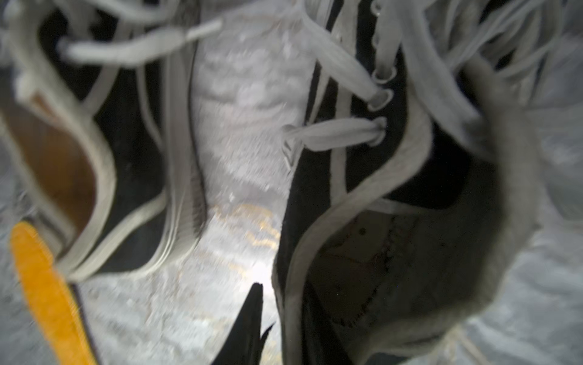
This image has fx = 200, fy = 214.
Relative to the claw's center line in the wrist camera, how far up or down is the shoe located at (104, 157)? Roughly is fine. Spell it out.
Fifty-three millimetres up.
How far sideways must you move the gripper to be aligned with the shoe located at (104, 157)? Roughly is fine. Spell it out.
Eighty-five millimetres to the left.
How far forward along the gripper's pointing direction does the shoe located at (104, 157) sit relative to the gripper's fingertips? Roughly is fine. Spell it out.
Twenty-eight millimetres.
